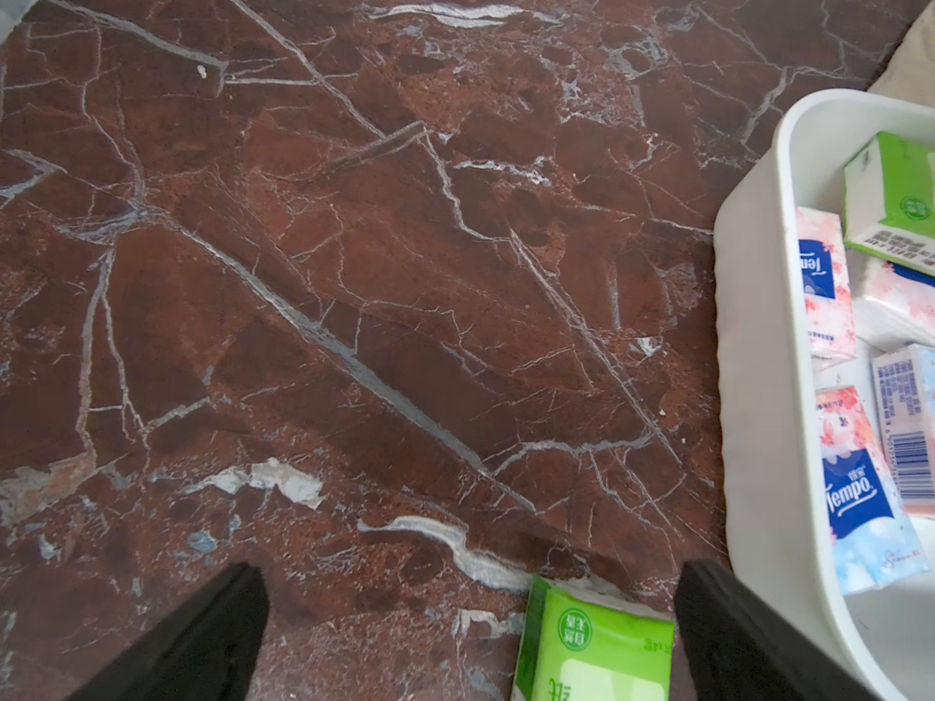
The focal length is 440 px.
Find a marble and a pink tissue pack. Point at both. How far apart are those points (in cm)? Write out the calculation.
Marble: at (285, 255), depth ≈ 21.5 cm
Pink tissue pack: at (818, 225), depth ≈ 22.2 cm
Gap in the image plane ≈ 27.0 cm
Depth gap = 22.2 − 21.5 = 0.7 cm
Total distance = √(gap in the image plane² + depth gap²) = √(27.0² + 0.7²) = 27.0 cm
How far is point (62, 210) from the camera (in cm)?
20.7
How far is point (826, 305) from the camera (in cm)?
20.8
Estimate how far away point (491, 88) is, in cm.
26.4
